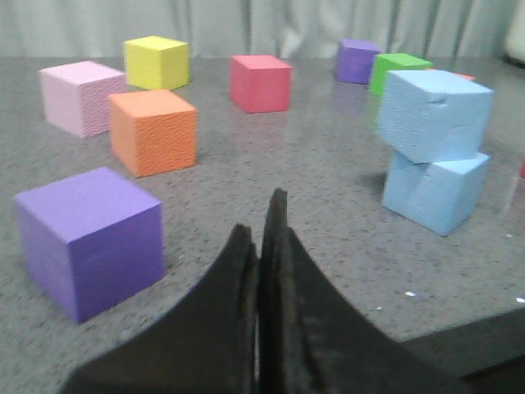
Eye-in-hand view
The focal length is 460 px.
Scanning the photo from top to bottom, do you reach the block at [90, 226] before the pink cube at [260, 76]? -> no
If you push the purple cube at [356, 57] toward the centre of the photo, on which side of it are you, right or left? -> right
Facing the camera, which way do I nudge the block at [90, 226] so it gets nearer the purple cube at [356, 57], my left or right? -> left
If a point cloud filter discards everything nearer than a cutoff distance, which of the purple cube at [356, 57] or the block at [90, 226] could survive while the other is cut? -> the purple cube
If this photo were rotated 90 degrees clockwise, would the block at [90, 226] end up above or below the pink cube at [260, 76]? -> above
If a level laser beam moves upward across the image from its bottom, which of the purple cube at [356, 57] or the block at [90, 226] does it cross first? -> the block
